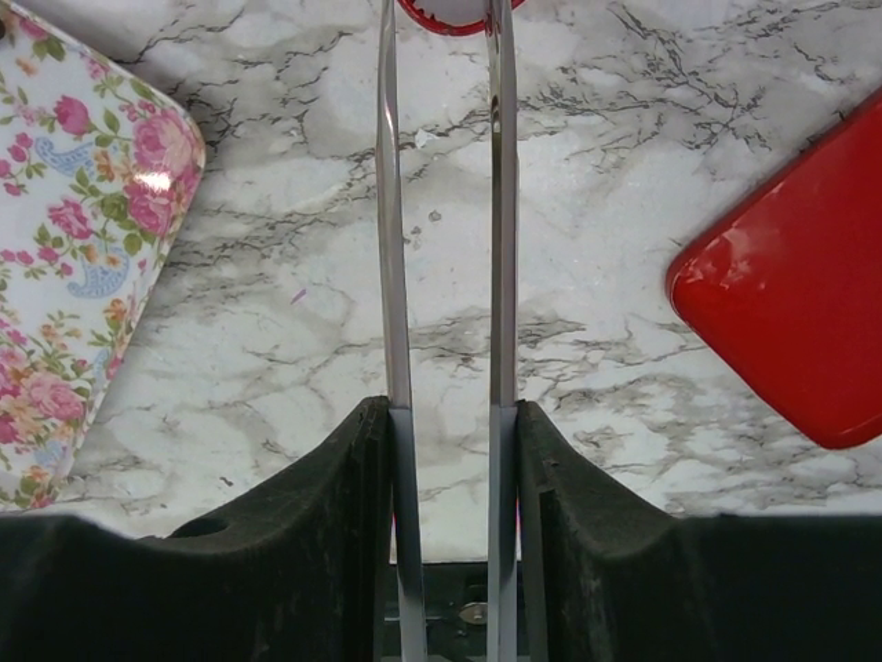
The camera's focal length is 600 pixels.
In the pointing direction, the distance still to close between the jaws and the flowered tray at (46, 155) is one hundred forty-seven millimetres.
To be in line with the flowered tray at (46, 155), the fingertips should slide one hundred eighty-four millimetres to the left.
